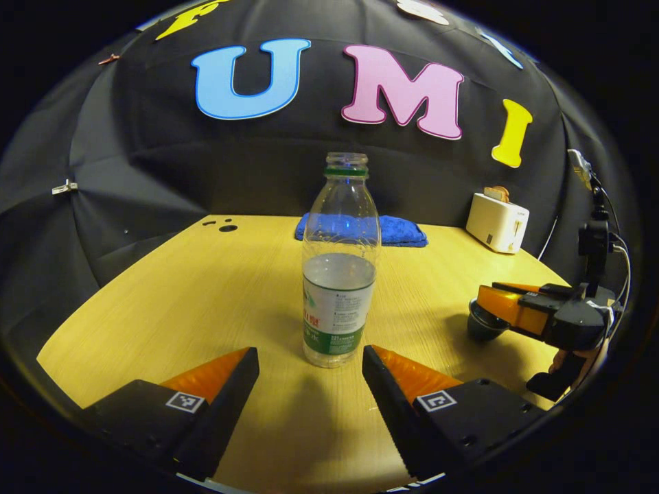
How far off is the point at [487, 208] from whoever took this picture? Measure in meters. around 0.553 meters
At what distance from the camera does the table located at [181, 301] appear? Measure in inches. around 10.4 inches
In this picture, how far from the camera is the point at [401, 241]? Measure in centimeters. around 50.3 centimeters
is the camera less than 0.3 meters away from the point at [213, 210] no
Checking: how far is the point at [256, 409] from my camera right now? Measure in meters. around 0.139 meters
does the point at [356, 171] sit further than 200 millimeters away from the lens no
